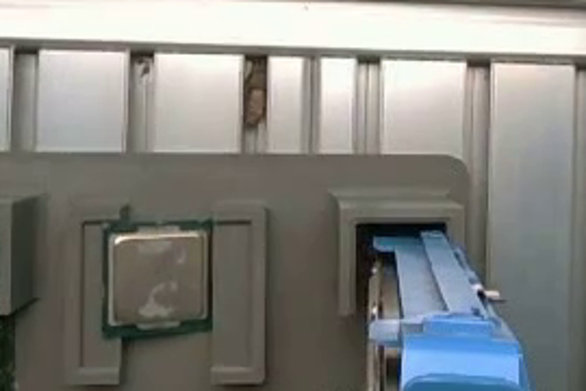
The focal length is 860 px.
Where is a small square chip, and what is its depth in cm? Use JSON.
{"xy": [159, 263], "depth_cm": 28.7}
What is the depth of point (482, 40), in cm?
31.7
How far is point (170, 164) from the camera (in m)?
0.30
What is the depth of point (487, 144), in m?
0.32
